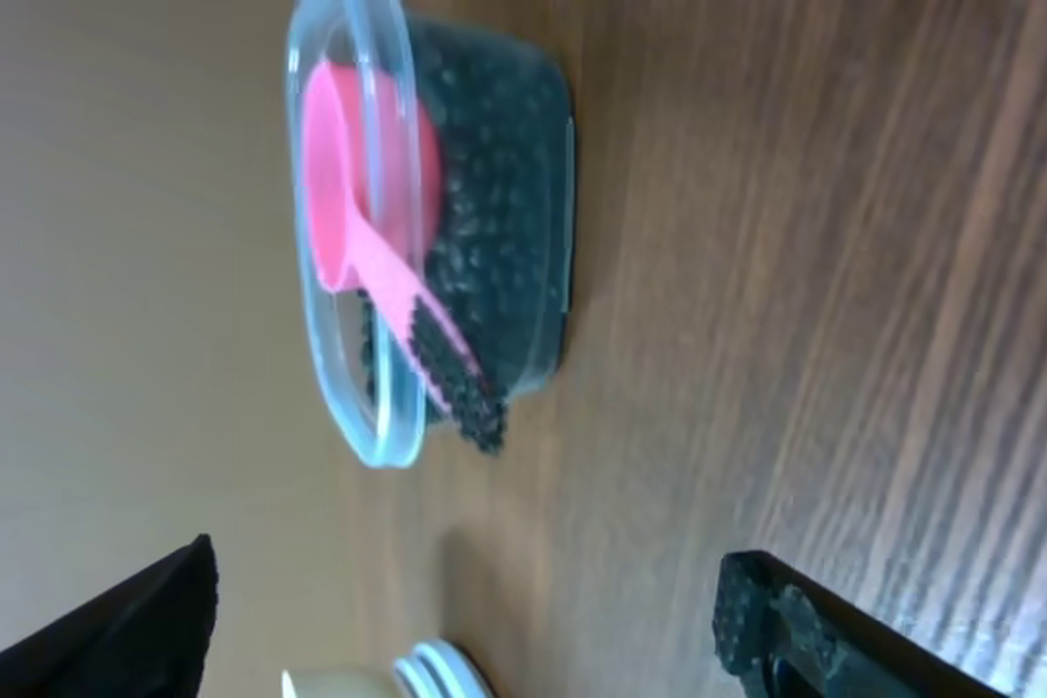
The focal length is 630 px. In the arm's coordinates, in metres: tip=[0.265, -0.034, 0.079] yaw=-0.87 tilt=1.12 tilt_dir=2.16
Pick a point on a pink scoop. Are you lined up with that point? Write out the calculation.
Pink scoop: at (355, 175)
Where the gripper would land if lowered straight down: (866, 453)
Gap right in the picture ~ -0.109 m
Gap up in the picture ~ 0.053 m
Picture right, in the arm's axes = (cos(yaw), sin(yaw)) = (cos(-0.87), sin(-0.87)) = (0.645, -0.764)
Picture up, in the arm's axes = (-sin(yaw), cos(yaw)) = (0.764, 0.645)
Move = gap right * picture right + gap up * picture up = -0.109 * (0.645, -0.764) + 0.053 * (0.764, 0.645) = (-0.030, 0.117) m
Goal = tip + move = (0.265, -0.034) + (-0.030, 0.117) = (0.235, 0.083) m
Distance to move = sqrt((-0.030)**2 + 0.117**2) = 0.121 m
Lined up (within 0.02 m)? 0.121 >= 0.02, so no
